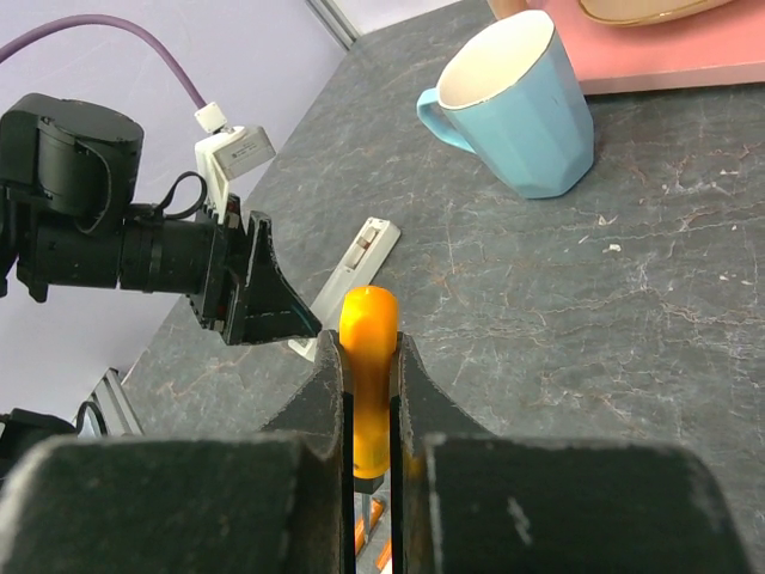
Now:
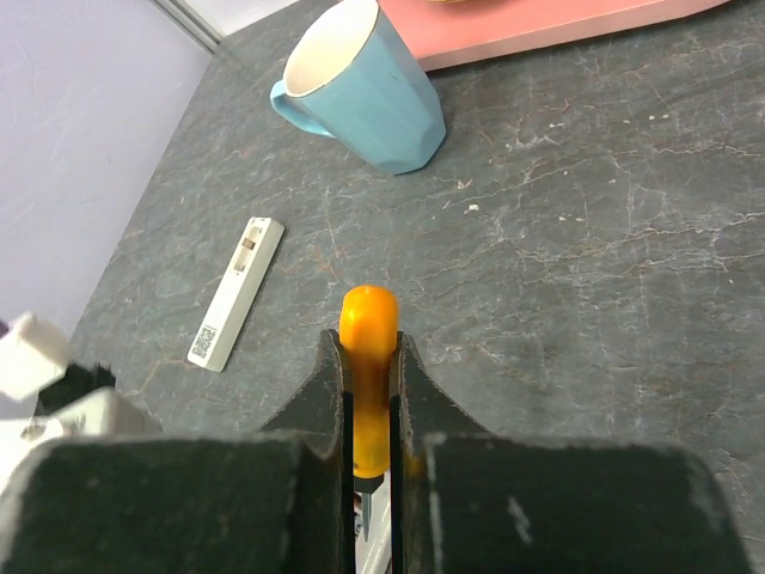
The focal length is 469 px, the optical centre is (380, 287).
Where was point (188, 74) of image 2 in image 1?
[321, 67]
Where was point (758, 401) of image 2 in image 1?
out of view
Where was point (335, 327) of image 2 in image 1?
[441, 343]
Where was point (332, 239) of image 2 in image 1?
[450, 253]
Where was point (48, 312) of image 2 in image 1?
hidden
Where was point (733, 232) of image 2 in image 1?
out of view
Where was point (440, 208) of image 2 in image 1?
[575, 242]
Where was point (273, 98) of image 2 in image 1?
[419, 105]
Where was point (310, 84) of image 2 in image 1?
[466, 98]
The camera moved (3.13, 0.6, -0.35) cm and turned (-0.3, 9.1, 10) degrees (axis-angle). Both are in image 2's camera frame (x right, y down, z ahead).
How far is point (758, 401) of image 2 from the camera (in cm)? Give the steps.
Match in image 1: out of view, so can't triangulate
Depth ≈ 19.3 cm
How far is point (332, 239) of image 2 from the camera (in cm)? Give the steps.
Match in image 1: (450, 253)
Lens distortion: small
Without the rotation = (450, 253) rotated by (0.3, -9.1, -10) degrees = (368, 246)
Disparity in x = 368 - 332 = 36 px
Pixels from centre = 368 - 380 = -12 px
Depth = (focal length * move right - pixels from centre * move ahead) / disparity = (469 * 3.13 - (-12) * (-0.35)) / 36 = (1467.97 - 4.2) / 36 = 1463.77 / 36 = 40.7 cm
